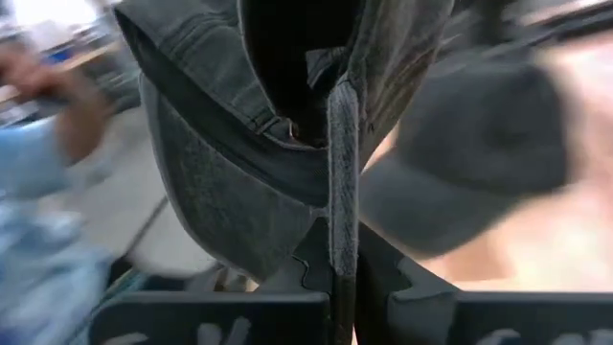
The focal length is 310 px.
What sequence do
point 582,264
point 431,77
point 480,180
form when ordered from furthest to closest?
point 431,77, point 480,180, point 582,264

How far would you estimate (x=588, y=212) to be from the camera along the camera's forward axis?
0.854 ft

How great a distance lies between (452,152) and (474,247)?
0.086 meters

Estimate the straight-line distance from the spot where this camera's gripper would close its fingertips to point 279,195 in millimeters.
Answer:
34

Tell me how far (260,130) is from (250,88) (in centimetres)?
1.8

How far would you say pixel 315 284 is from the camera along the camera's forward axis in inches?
2.41

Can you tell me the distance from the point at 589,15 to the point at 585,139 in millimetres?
338

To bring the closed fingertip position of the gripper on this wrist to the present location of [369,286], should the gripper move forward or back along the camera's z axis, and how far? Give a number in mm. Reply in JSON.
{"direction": "back", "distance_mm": 39}

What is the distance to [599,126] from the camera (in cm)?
33.3

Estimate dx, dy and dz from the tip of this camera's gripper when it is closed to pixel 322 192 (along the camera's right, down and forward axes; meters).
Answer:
(-0.005, -0.011, 0.013)

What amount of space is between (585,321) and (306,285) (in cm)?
4.1

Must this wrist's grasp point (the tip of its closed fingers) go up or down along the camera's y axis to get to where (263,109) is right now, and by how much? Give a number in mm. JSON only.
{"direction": "up", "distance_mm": 45}

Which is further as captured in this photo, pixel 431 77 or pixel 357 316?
pixel 431 77

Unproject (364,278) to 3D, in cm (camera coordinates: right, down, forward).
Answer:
(1.3, 2.4, 7.2)

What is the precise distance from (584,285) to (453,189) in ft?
0.365

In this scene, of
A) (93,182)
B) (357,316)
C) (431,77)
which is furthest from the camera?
(93,182)

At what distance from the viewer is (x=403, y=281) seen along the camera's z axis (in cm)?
6.2

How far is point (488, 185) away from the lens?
28.1 cm

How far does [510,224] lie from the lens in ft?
0.901

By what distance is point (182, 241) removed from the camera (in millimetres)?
1919

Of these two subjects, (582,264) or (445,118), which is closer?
(582,264)

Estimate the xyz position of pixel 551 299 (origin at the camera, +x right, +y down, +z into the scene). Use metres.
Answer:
(0.028, 0.015, 0.036)

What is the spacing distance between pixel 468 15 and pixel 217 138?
1.746 feet

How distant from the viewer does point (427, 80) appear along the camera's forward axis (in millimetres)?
320

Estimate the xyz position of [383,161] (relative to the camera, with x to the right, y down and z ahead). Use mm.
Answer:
(81, -13, 334)

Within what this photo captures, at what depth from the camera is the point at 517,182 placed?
0.920ft
